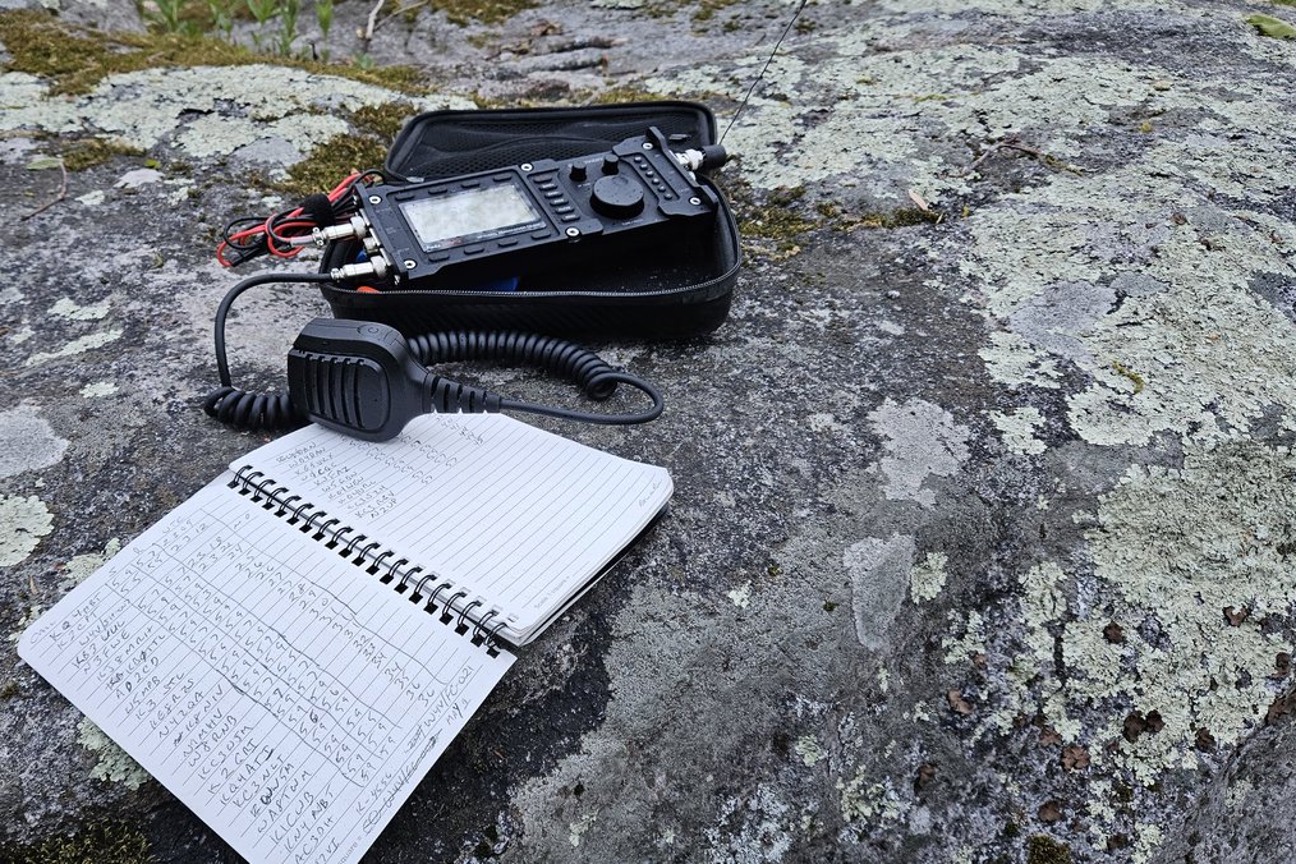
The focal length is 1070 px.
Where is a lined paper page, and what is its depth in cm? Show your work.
Pixel: (478, 504)
Edges: (242, 460), (638, 532)
Size in pixels = sqrt((638 - 242)^2 + (532 - 460)^2) = 402 px
True size ≈ 17.7 cm
Distance from the camera = focal length * true size / size in pixels = 1070 * 17.7 / 402 = 47.1 cm
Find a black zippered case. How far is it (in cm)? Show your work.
Pixel: (570, 292)
Edges: (331, 246), (739, 252)
Size in pixels = sqrt((739 - 331)^2 + (252 - 246)^2) = 408 px
True size ≈ 23.5 cm
Distance from the camera = focal length * true size / size in pixels = 1070 * 23.5 / 408 = 61.6 cm
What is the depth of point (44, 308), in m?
0.643
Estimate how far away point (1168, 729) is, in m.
0.436
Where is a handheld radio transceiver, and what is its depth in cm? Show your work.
Pixel: (533, 214)
Edges: (334, 272), (724, 161)
Size in pixels = sqrt((724 - 334)^2 + (272 - 161)^2) = 405 px
True size ≈ 22.6 cm
Distance from the camera = focal length * true size / size in pixels = 1070 * 22.6 / 405 = 59.7 cm
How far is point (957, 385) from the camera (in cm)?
54.5
